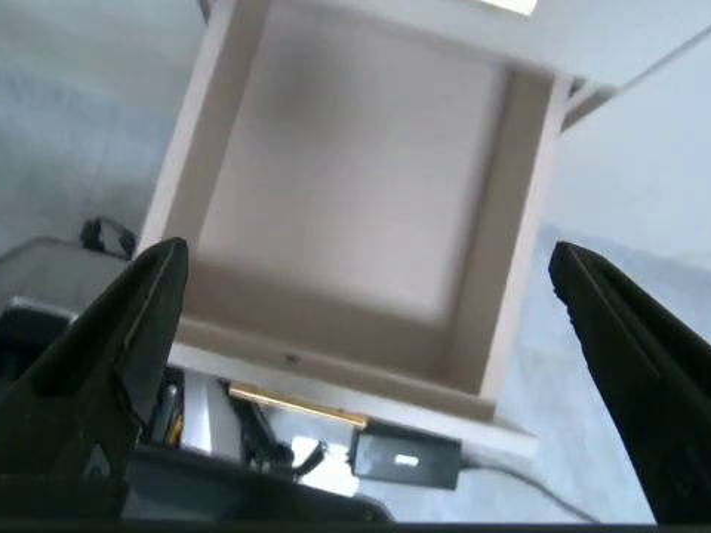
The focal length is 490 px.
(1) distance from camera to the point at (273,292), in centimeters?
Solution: approximately 57.3 cm
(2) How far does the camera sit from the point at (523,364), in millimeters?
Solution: approximately 1016 mm
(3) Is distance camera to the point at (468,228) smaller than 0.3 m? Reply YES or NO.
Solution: NO
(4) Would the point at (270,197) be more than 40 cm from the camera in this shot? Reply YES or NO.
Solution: YES
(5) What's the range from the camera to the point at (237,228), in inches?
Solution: approximately 22.6 in
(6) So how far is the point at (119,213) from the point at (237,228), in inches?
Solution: approximately 15.5 in
